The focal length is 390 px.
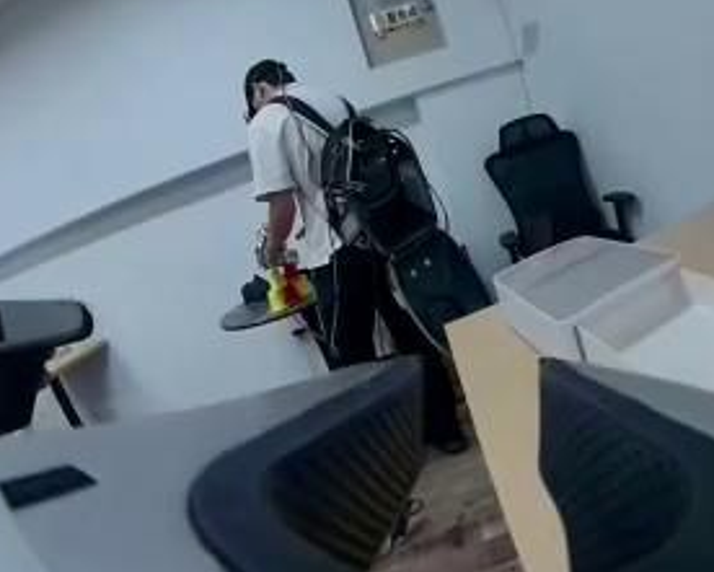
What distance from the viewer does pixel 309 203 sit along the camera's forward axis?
131.9 centimetres

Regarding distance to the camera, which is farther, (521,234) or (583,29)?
(521,234)

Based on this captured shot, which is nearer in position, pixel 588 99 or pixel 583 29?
pixel 583 29

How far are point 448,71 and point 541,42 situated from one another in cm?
55.1

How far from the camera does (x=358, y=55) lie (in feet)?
6.309

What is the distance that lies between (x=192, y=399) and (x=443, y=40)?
275.2 centimetres

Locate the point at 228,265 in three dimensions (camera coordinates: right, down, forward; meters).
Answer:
(-0.762, -0.104, 2.410)

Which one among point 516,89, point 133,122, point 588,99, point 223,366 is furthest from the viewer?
point 223,366

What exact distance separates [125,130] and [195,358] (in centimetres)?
144.8

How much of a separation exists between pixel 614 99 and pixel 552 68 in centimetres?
54.2

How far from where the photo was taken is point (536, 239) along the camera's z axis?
6.020 feet

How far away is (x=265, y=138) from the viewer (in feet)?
4.032

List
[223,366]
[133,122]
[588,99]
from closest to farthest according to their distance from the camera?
[588,99]
[133,122]
[223,366]

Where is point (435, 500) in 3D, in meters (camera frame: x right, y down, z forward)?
(0.243, 0.782, 1.386)

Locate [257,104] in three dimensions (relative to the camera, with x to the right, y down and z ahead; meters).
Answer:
(-0.402, -0.651, 1.388)

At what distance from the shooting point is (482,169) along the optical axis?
2.007 m

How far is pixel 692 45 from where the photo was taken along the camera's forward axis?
0.719 metres

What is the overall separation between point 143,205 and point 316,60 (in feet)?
4.532

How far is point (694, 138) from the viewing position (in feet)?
2.959

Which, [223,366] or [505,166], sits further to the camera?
[223,366]

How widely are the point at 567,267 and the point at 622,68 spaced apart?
47.48 inches

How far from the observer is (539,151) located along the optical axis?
5.867ft

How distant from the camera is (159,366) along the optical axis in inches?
105.58
